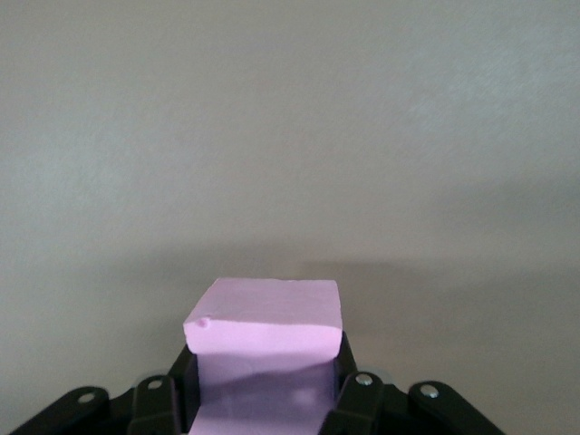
Input: The pink block near [266, 348] — depth? I need it in cm. Leave out the unit.
Output: 12.7
Input: ok so pixel [398, 414] and pixel [93, 72], which one is further away from the camera in this shot
Output: pixel [93, 72]
Input: Checking: how far is pixel [529, 409] from the pink block near [266, 348]? I need it in cm. Leave out the unit.
Output: 24.4
Input: Work out how far pixel [362, 331] is from the camera's viewpoint. I need it in cm. Leave out the unit.
Output: 26.3
